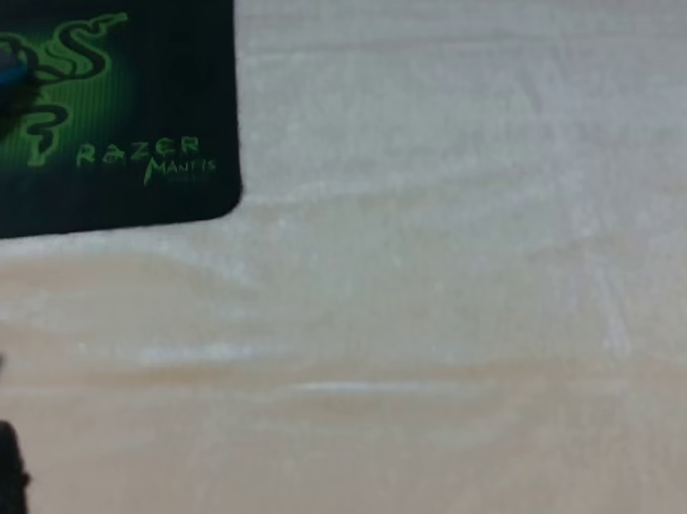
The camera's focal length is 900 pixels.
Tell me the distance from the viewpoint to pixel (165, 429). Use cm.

Depth: 41 centimetres.

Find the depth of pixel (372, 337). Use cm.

About 44 centimetres.

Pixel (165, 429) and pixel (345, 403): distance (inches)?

About 3 inches apart.

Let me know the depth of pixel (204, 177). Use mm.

It's 505 millimetres away.

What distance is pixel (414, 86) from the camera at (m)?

I'd say 0.56 metres.

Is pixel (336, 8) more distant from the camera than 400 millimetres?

Yes.

